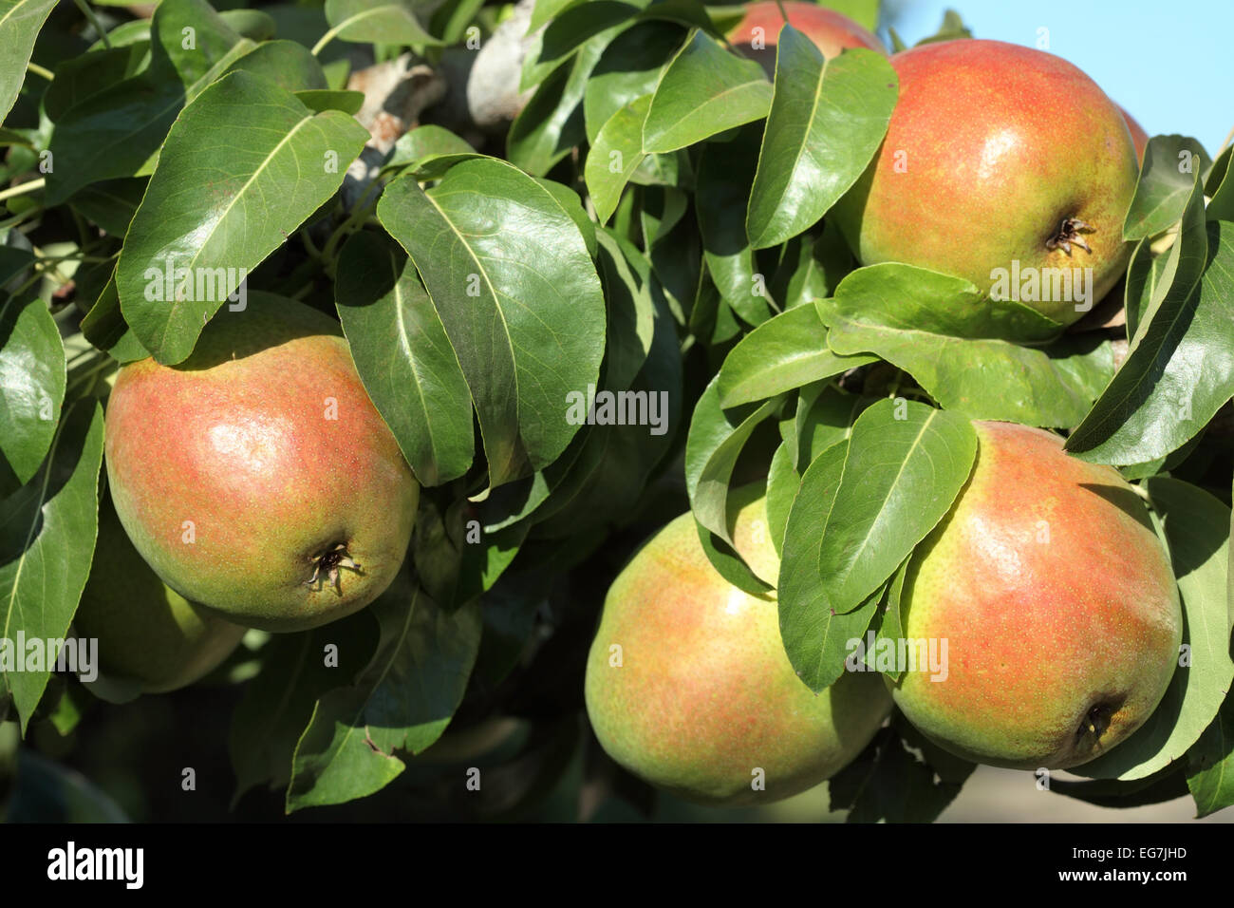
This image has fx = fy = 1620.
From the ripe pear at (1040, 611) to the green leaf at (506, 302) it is 14.7 centimetres.
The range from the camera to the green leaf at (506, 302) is 39.3 centimetres.
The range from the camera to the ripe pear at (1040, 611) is 38.0 centimetres.
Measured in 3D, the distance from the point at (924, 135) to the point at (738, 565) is 11.8 centimetres.
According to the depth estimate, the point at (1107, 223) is 40.7 centimetres from the camera.
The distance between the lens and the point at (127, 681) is 44.5 centimetres.
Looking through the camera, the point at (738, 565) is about 41.6 centimetres away.
